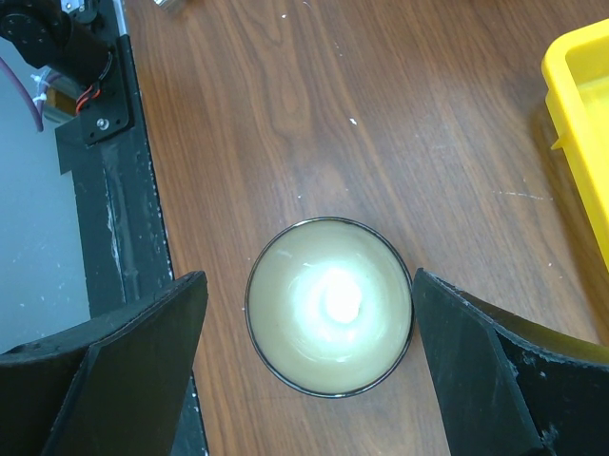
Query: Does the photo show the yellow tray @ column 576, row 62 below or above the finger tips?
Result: In the photo, the yellow tray @ column 576, row 62 is above the finger tips.
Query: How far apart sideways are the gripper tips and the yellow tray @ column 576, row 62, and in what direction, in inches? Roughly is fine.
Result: Around 8 in right.
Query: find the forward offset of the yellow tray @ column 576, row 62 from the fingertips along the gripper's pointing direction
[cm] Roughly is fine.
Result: 18 cm forward.
